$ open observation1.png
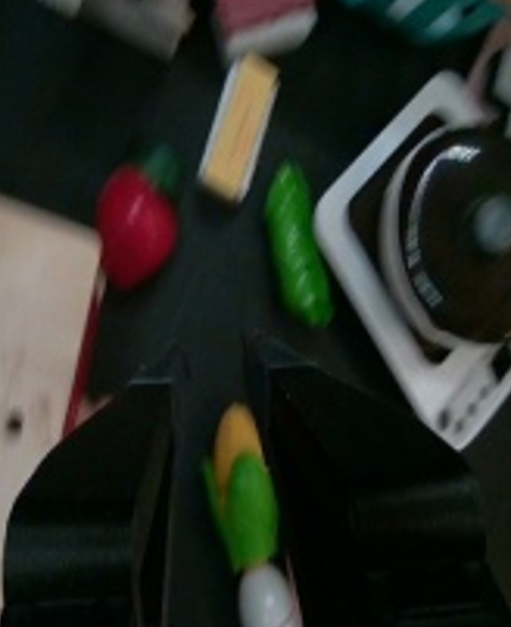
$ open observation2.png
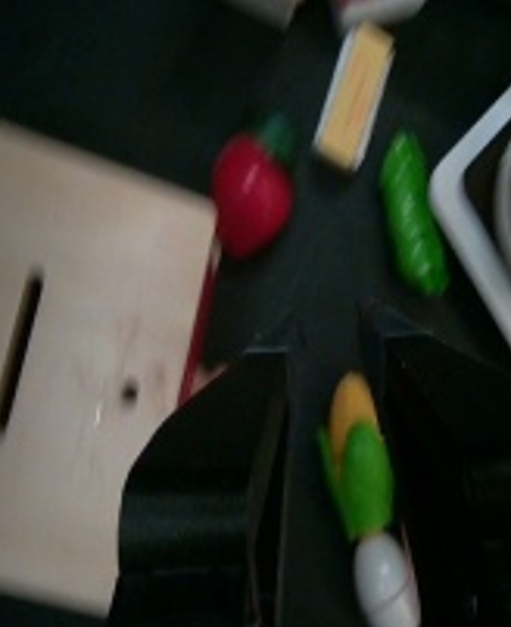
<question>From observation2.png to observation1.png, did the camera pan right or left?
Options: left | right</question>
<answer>right</answer>
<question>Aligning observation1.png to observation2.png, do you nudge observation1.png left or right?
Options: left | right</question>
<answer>right</answer>
